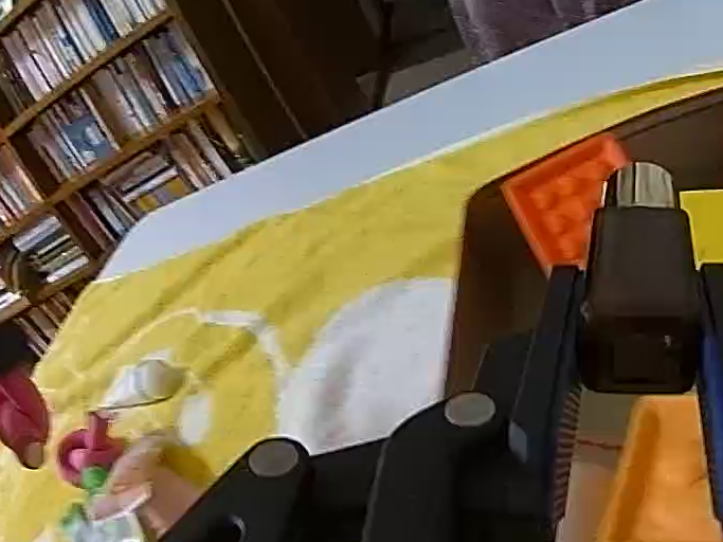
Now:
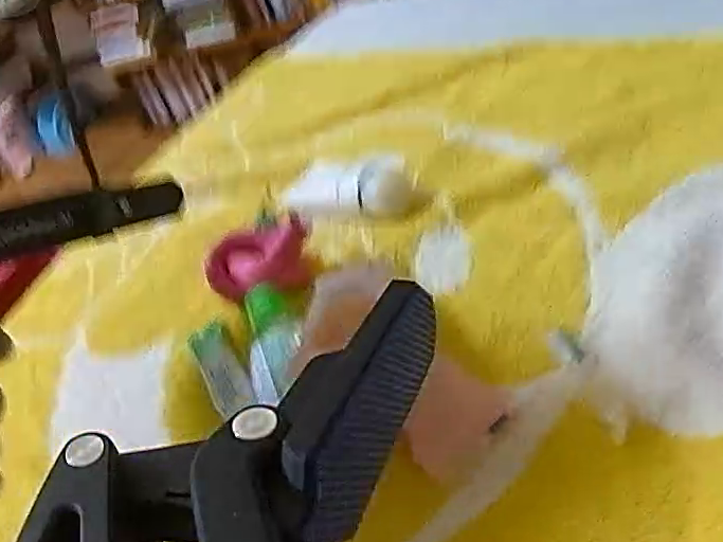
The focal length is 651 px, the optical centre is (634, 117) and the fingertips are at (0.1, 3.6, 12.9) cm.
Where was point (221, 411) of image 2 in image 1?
out of view
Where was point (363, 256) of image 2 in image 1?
[151, 429]
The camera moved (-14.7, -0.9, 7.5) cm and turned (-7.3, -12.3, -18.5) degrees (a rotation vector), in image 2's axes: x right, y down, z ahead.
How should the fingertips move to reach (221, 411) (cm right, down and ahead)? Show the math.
Match in image 1: out of view, so can't triangulate
Depth by eye ≈ 22.1 cm
Right of the camera ≈ -18.1 cm
Down from the camera ≈ 12.9 cm
Offset = (right, down, depth) - fingertips = (-18.1, 12.9, 22.1) - (0.1, 3.6, 12.9) = (-18.2, 9.3, 9.2) cm
If I closed now, would that point be between the fingertips? no
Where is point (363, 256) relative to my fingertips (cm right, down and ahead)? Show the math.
Match in image 1: (151, 429)
Lens distortion: too large to triangulate
Depth by eye ≈ 31.4 cm
Right of the camera ≈ -14.2 cm
Down from the camera ≈ 7.3 cm
Offset = (right, down, depth) - fingertips = (-14.2, 7.3, 31.4) - (0.1, 3.6, 12.9) = (-14.3, 3.7, 18.5) cm
If I closed now, would that point be between the fingertips? no
